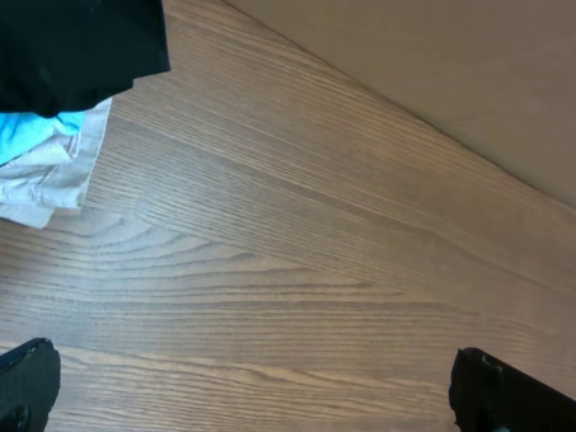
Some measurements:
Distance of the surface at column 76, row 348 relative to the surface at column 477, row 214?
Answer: 0.630 metres
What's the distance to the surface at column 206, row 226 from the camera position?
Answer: 0.426 metres
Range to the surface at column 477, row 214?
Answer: 0.713 metres
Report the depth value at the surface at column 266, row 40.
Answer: 0.473 metres
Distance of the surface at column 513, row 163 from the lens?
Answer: 0.740 metres
